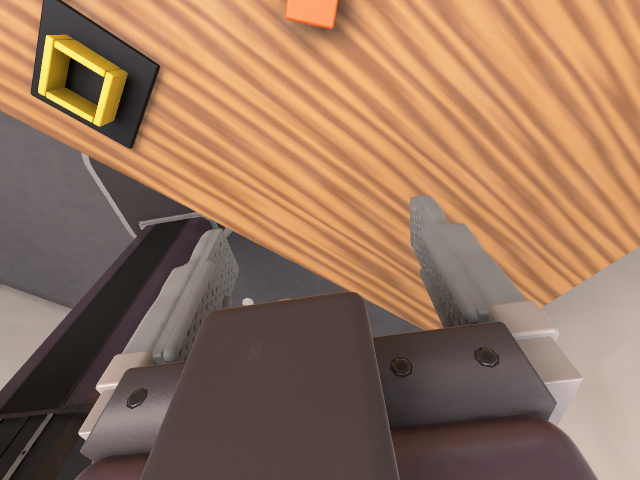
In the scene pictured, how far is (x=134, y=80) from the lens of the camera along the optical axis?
35.8 centimetres

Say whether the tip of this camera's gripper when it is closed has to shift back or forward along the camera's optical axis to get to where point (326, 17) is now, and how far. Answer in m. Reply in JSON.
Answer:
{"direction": "forward", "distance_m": 0.145}

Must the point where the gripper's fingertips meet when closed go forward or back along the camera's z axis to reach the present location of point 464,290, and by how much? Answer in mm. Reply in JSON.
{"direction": "back", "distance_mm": 66}

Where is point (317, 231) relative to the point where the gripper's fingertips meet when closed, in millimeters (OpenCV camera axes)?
(-3, -11, 333)

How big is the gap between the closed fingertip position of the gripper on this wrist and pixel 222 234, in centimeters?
4.9

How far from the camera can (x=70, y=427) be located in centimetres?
48.4

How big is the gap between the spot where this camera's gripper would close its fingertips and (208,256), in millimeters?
55

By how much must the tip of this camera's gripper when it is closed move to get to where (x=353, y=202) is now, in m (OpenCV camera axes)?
(0.052, -0.055, 0.303)

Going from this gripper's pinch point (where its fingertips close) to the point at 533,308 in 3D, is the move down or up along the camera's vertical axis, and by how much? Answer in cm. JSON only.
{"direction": "down", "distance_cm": 2.1}

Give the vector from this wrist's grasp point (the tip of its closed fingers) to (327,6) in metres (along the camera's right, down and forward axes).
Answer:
(0.008, -0.229, 0.140)

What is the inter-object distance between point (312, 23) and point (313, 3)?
0.053 ft

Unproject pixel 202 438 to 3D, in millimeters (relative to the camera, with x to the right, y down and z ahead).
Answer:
(-15, 25, 39)

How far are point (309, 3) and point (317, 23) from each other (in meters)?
0.018

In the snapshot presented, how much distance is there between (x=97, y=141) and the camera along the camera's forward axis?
1.332ft

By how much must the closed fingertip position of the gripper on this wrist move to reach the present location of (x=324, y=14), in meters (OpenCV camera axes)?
(0.005, -0.224, 0.143)

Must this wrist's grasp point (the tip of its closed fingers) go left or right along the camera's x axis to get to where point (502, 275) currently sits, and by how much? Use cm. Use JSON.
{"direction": "right", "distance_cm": 5.8}

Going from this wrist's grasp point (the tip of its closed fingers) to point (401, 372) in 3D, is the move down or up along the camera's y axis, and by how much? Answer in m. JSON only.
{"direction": "down", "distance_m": 0.030}

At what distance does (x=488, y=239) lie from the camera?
0.502 m

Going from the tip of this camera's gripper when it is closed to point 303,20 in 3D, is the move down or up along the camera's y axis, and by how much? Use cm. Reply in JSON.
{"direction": "up", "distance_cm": 22.0}

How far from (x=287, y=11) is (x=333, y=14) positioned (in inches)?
1.81
